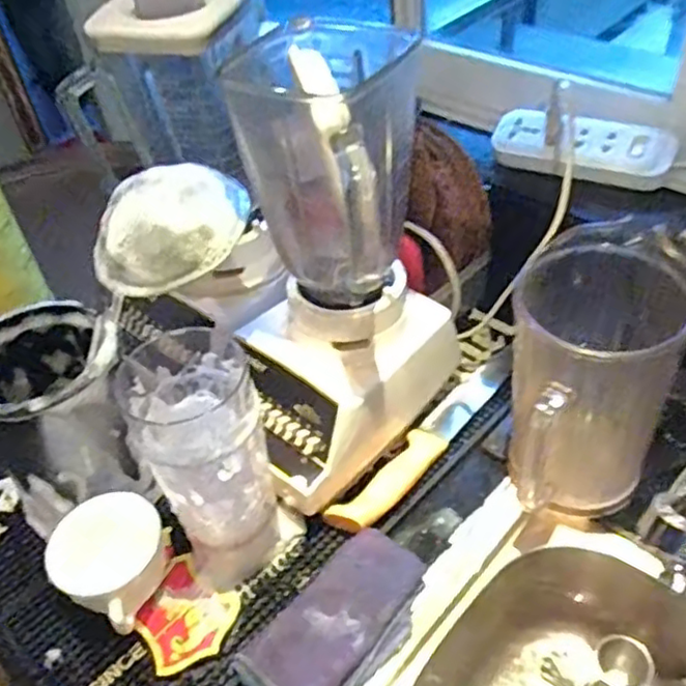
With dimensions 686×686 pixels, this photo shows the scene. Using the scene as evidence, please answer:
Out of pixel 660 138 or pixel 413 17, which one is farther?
pixel 413 17

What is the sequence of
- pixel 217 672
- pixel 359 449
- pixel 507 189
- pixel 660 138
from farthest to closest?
1. pixel 507 189
2. pixel 660 138
3. pixel 359 449
4. pixel 217 672

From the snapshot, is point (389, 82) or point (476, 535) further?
point (476, 535)

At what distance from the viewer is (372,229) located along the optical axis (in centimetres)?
46.1

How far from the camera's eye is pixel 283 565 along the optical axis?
0.596 meters

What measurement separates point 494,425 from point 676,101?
359mm

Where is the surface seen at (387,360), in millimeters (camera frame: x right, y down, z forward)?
(38, 15, 591)

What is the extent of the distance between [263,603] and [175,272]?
28.0cm

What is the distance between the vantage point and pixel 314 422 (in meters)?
0.590

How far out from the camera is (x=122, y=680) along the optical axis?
53.7 centimetres

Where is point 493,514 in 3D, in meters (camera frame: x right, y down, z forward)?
(0.134, 0.153, 0.616)

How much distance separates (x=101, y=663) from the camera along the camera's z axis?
54.8 centimetres

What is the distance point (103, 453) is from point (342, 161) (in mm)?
327

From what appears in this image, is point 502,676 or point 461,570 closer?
point 461,570

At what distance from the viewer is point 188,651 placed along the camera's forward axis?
545 mm

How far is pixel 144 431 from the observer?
19.98 inches

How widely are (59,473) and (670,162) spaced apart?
2.027 feet

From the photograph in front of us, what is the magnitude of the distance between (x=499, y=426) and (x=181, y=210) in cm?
36.6

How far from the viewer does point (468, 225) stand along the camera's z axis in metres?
0.719

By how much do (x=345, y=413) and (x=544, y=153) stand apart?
1.137ft

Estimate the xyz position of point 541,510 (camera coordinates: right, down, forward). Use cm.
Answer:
(17.3, 14.6, 60.1)

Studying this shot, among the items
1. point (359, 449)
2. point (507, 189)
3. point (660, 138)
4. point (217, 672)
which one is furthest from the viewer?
point (507, 189)

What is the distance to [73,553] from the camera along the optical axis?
54.6 cm
